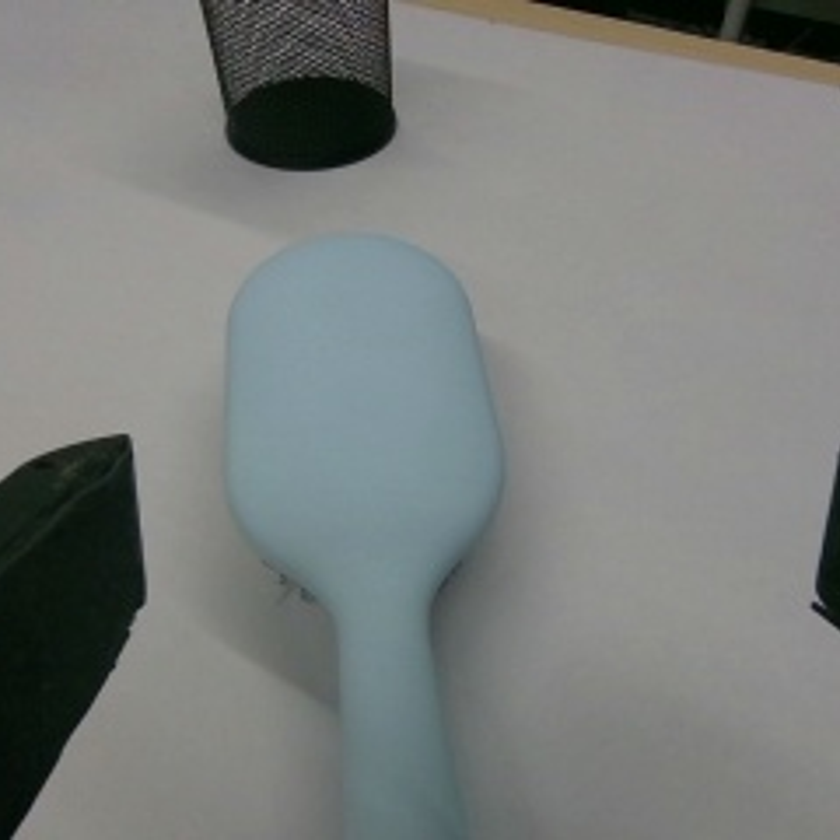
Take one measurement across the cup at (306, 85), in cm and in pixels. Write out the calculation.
Actual span ≈ 7.4 cm
Endpoints: (222, 85), (390, 85)
Apparent span = 390 − 222 = 168 px
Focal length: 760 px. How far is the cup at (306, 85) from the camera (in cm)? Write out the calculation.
Depth = focal length × actual span / apparent span = 760 × 7.4 / 168 = 33.5 cm
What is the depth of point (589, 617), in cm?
19.9
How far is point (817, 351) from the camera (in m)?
0.266
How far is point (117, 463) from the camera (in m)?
0.077
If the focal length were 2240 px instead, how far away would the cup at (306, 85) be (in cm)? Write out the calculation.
Depth = focal length × actual span / apparent span = 2240 × 7.4 / 168 = 98.7 cm
